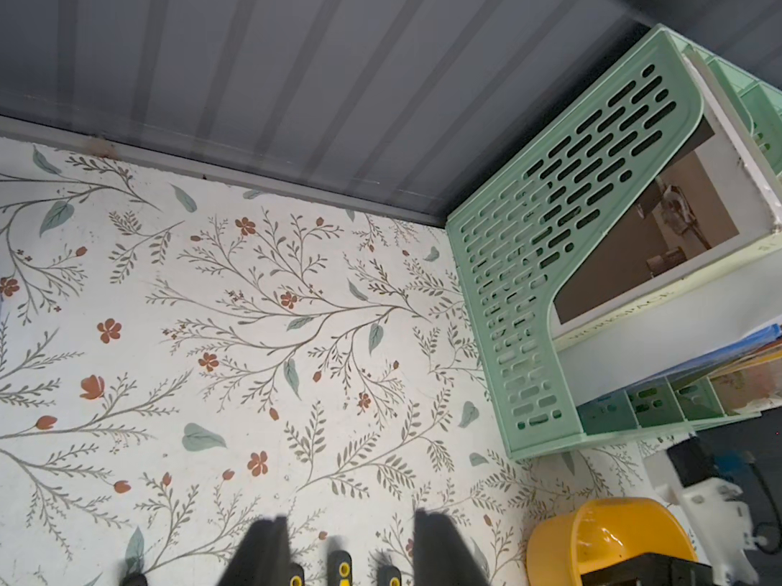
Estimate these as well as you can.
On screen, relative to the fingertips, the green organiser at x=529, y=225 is higher.
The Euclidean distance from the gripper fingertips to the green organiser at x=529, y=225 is 0.418 meters.
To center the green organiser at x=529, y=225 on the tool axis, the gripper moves 0.178 meters right and 0.089 meters down.
